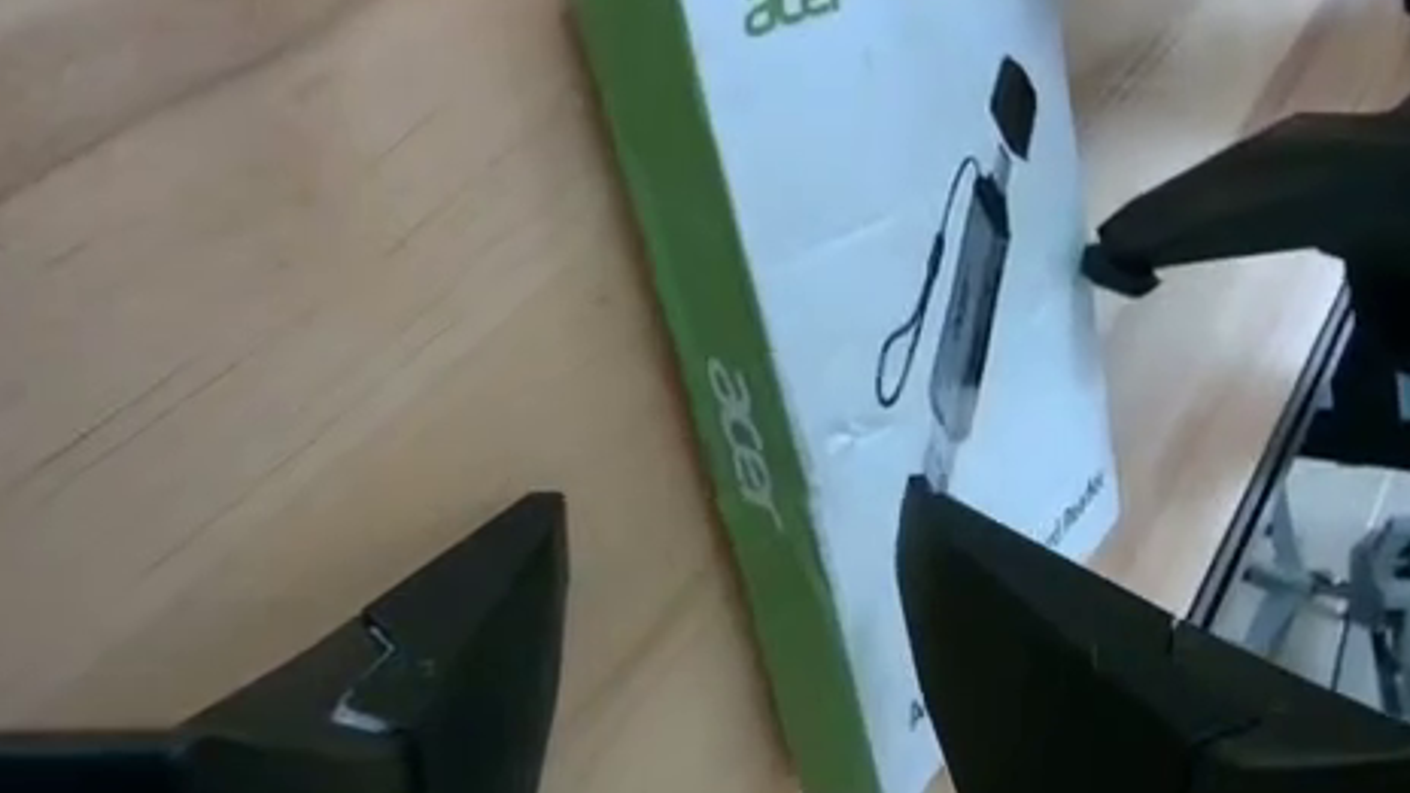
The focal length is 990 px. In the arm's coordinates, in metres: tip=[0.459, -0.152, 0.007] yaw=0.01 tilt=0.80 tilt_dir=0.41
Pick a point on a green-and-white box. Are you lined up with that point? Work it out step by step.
Green-and-white box: at (821, 34)
Where the gripper would land if lowered vertically: (630, 516)
Error right in the image ≈ 0.014 m
Error up in the image ≈ 0.058 m
Image right, in the arm's axes = (cos(yaw), sin(yaw)) = (cos(0.01), sin(0.01)) = (1.000, 0.010)
Image up, in the arm's axes = (-sin(yaw), cos(yaw)) = (-0.010, 1.000)
Move = error right × image right + error up × image up = 0.014 × (1.000, 0.010) + 0.058 × (-0.010, 1.000) = (0.013, 0.058) m
New position = tip + move = (0.459, -0.152) + (0.013, 0.058) = (0.472, -0.094) m
Length of the move = √(0.013² + 0.058²) = 0.059 m
Lined up (within 0.02 m)? 0.059 ≥ 0.02, so no
